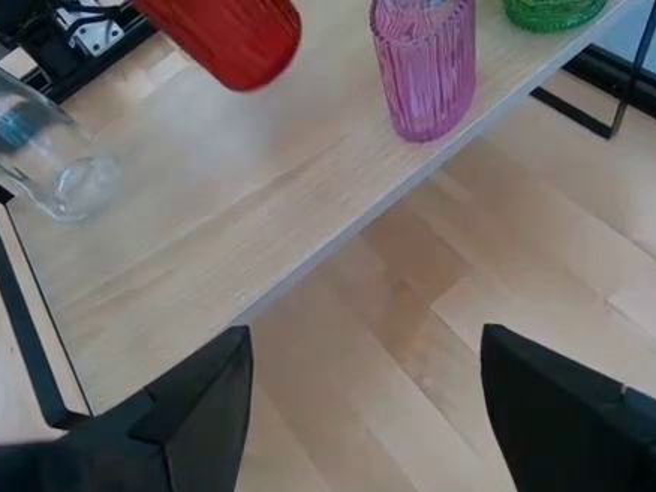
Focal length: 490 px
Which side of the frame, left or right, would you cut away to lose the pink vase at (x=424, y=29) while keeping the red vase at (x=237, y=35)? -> right
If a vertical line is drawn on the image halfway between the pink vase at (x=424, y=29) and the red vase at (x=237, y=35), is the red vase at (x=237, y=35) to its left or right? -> left
